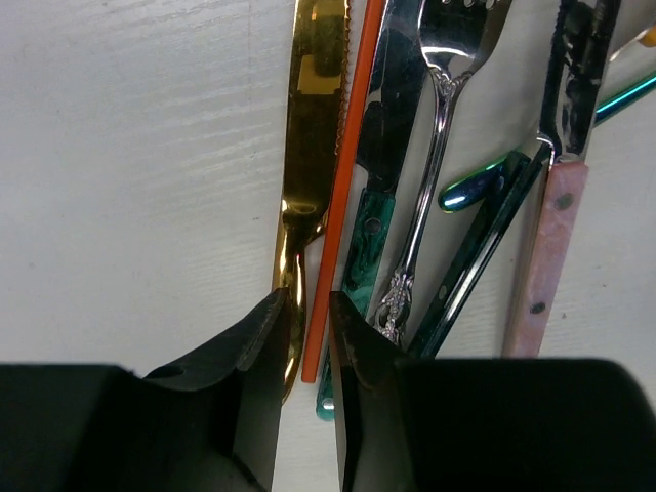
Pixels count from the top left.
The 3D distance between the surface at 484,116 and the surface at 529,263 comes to 56 mm.
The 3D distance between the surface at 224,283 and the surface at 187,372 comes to 99 mm.
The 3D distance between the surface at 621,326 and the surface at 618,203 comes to 60 mm.
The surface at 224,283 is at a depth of 170 mm.
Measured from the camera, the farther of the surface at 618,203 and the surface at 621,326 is the surface at 621,326.
